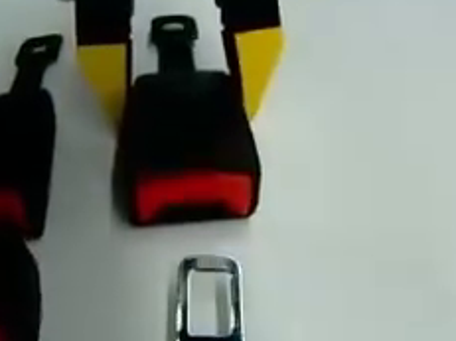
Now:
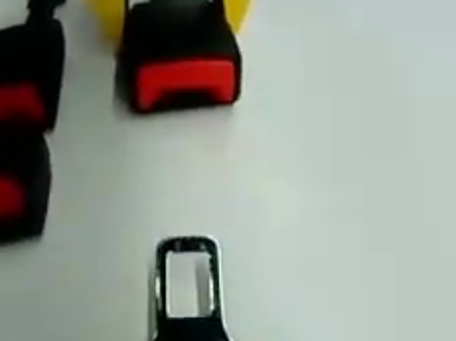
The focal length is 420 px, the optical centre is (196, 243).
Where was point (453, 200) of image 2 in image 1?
out of view
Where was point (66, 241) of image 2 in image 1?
out of view
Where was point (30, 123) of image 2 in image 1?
[15, 227]
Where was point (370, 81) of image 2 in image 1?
[398, 167]
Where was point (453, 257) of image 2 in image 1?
out of view
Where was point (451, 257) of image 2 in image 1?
out of view
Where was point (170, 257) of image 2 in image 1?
moved
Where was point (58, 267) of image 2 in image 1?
out of view
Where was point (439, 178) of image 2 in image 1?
out of view
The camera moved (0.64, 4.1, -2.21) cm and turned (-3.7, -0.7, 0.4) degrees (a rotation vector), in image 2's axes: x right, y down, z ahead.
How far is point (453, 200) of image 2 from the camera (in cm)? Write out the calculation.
Same point in image 1: out of view, so can't triangulate
Estimated depth ~ 18.2 cm
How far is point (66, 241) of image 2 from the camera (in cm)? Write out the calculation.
Same point in image 1: out of view, so can't triangulate
Estimated depth ~ 16.9 cm
